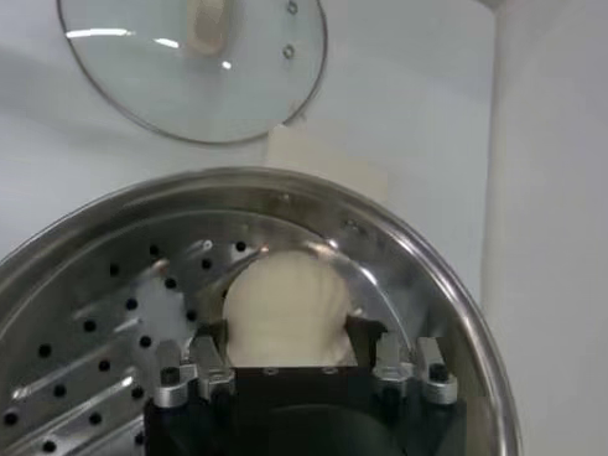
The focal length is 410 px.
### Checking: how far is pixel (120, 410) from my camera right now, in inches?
It's 8.5 inches away.

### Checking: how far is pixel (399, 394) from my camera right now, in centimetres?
It's 14.9 centimetres away.

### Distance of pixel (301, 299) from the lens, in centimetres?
Around 22.4 centimetres.

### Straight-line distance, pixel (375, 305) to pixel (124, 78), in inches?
About 12.6 inches, straight-line.

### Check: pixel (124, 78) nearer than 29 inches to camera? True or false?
true

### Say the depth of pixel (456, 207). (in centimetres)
52.3 centimetres, roughly.

